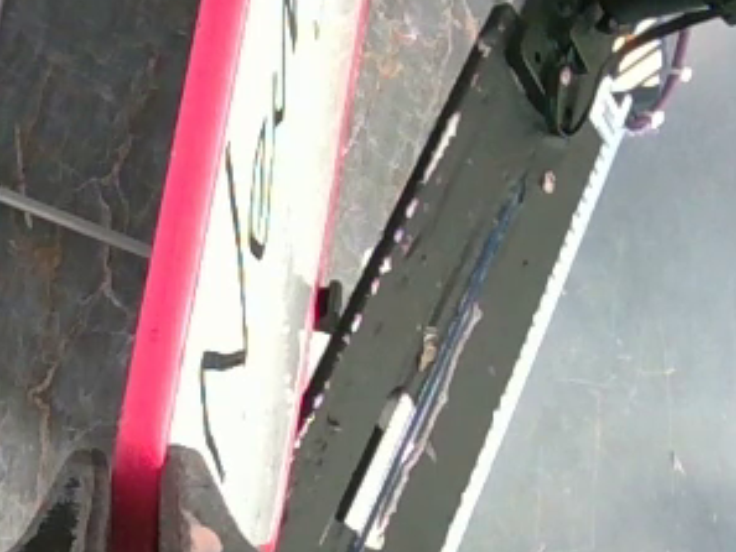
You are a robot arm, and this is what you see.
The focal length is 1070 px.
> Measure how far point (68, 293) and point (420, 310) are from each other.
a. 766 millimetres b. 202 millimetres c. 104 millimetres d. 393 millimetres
b.
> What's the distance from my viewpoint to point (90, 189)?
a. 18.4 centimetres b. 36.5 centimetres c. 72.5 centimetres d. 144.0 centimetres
b.
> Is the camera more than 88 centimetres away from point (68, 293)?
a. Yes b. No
b.
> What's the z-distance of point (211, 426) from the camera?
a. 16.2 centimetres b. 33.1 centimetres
a.
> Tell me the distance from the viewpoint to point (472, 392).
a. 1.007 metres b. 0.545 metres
b.
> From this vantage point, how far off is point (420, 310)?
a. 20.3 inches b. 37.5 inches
a.
